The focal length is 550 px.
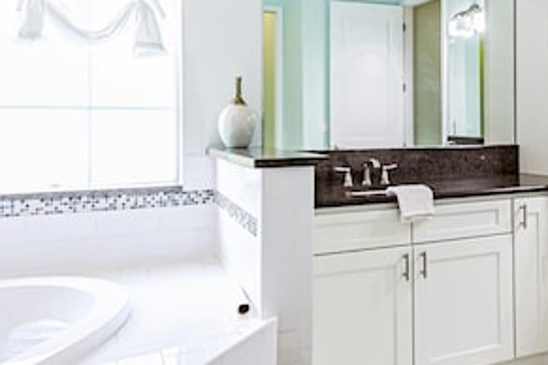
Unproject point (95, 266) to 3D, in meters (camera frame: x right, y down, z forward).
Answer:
(-0.71, 0.33, 2.51)

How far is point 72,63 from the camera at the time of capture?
256 cm

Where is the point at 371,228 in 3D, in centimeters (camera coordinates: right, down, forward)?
(42, 19, 229)

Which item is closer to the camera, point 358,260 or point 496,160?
point 358,260

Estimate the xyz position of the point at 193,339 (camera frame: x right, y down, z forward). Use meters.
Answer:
(-0.21, 0.44, 1.69)

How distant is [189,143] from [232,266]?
25.1 inches

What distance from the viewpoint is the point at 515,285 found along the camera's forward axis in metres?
2.48

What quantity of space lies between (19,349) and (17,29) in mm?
1182

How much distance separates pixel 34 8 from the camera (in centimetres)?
232

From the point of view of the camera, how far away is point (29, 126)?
256cm

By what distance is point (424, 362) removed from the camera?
239cm

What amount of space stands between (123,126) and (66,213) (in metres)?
0.45

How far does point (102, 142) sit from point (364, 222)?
4.05 feet

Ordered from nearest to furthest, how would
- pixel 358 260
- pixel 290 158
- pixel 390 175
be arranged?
pixel 290 158 < pixel 358 260 < pixel 390 175

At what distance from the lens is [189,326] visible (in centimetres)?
180

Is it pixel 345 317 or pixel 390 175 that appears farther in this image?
pixel 390 175

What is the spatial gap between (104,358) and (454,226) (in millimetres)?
1483

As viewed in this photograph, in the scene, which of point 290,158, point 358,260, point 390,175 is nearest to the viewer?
point 290,158

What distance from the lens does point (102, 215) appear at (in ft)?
8.23

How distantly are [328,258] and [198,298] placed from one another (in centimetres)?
52

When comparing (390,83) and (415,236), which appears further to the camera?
(390,83)

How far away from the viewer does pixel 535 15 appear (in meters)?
2.82

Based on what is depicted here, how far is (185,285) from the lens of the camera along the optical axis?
2212mm
